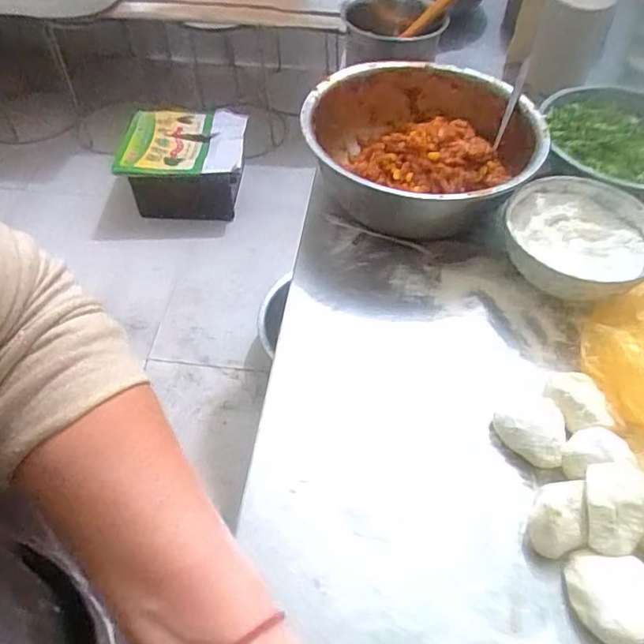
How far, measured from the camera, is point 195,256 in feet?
5.478

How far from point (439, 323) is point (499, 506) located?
17.7cm

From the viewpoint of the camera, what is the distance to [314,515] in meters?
0.431

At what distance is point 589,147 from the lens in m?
0.680

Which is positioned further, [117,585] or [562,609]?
[562,609]

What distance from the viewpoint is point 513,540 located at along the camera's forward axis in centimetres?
42.2

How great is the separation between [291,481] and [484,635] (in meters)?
0.166

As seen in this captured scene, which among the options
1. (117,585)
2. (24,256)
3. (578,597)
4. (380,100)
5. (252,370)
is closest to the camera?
(117,585)

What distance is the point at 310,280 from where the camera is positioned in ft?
1.889

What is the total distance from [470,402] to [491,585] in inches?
5.56

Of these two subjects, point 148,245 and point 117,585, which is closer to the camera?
point 117,585

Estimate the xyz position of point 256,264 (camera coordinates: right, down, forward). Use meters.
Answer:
(-0.183, -0.159, 1.631)

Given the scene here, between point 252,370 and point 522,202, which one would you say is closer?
point 522,202

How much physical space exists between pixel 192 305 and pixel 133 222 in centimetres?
41.9

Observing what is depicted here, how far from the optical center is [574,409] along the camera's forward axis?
464mm

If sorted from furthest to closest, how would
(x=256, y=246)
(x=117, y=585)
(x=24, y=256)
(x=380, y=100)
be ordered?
1. (x=256, y=246)
2. (x=380, y=100)
3. (x=24, y=256)
4. (x=117, y=585)

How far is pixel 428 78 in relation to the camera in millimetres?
665

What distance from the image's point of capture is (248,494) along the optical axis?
0.437 meters

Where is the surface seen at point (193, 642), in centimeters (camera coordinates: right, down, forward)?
(-5.2, 13.0, 23.9)

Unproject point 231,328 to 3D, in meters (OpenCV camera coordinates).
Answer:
(-0.226, 0.017, 1.471)

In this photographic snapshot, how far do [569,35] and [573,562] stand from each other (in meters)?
0.685

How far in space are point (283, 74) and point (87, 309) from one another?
2180 millimetres

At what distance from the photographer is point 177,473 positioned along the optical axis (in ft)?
0.905
